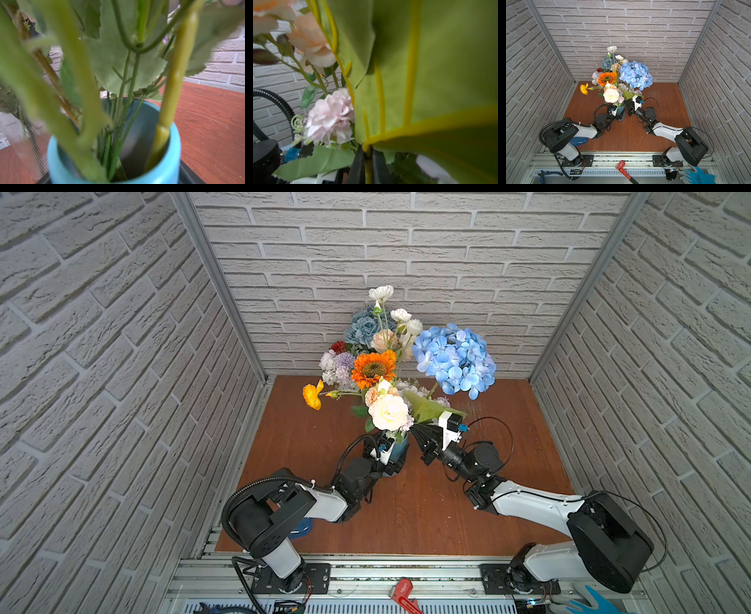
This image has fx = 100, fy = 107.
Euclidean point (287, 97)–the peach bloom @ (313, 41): 599 mm.
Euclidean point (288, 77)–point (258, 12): 593 mm.
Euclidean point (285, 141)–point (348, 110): 690 mm.
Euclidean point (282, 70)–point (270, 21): 591 mm.
